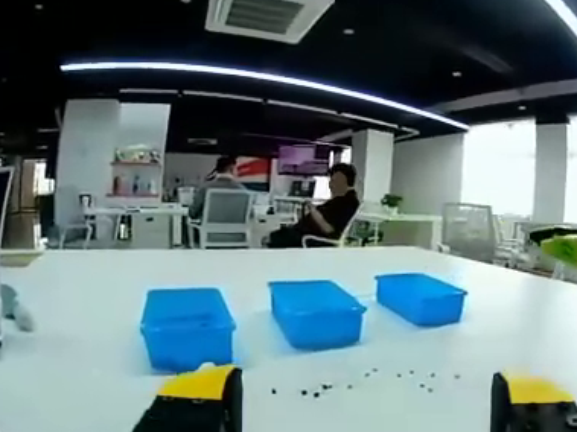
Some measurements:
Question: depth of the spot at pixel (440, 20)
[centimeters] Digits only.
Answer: 217.3

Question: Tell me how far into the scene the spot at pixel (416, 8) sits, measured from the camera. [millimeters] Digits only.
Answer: 2081

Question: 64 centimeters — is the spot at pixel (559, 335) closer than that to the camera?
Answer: yes

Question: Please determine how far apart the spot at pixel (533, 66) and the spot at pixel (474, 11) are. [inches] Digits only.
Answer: 47.8

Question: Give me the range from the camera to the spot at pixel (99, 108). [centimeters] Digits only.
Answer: 428.1

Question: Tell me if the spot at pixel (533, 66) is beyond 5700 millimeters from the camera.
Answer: no

